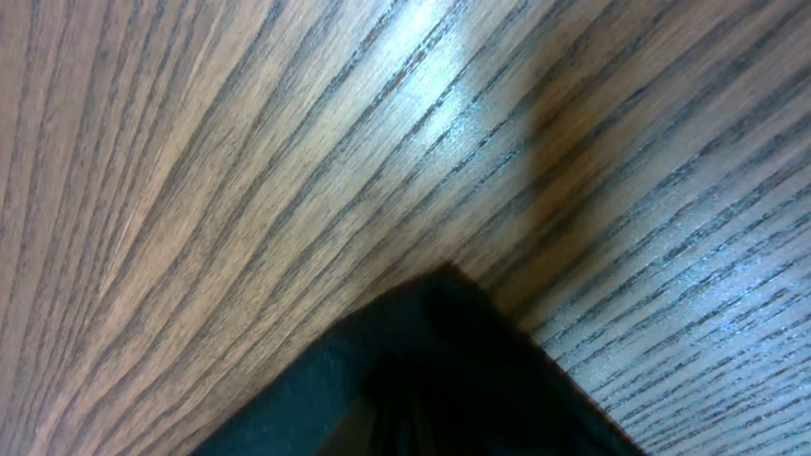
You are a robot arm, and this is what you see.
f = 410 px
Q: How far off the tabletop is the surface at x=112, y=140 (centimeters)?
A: 0.0 cm.
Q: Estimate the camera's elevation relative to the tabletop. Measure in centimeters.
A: 7.6 cm.
